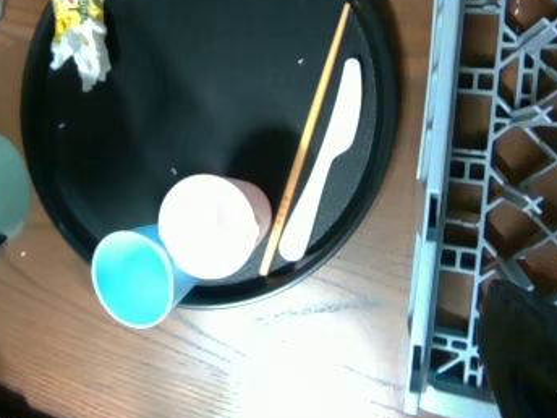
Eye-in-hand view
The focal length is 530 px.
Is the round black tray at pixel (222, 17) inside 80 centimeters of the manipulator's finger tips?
Yep.

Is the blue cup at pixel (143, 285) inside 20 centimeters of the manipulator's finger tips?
Nope.

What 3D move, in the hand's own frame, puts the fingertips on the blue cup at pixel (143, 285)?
Left by 5.7 centimeters, down by 21.5 centimeters, forward by 26.3 centimeters.

